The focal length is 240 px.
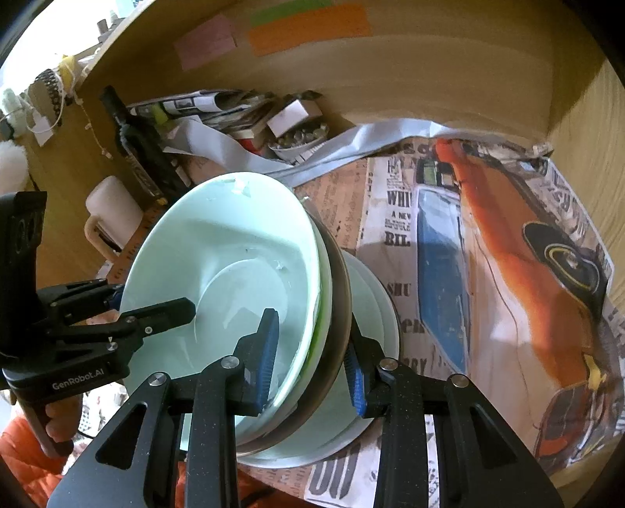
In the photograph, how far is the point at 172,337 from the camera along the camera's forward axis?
145 mm

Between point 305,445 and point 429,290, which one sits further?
point 429,290

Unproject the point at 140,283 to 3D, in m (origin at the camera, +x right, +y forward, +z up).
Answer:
(-0.117, 0.141, -0.018)

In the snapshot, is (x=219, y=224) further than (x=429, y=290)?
No

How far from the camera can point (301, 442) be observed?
0.118 m

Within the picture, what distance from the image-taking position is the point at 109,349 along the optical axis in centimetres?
8.3

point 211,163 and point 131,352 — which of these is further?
point 211,163

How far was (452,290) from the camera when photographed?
0.183 meters

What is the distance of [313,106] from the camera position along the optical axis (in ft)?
1.147

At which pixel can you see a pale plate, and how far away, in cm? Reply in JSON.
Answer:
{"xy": [375, 309], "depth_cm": 16.4}

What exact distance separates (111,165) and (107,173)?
18mm

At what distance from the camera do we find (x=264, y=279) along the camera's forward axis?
0.146m

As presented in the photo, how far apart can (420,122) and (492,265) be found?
0.905 ft

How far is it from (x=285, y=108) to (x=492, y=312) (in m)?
0.380

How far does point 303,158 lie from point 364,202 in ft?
0.438

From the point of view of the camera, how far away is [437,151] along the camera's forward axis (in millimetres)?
324

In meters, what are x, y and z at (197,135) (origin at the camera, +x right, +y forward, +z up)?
(-0.177, 0.326, 0.200)

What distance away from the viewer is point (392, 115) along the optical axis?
0.341m
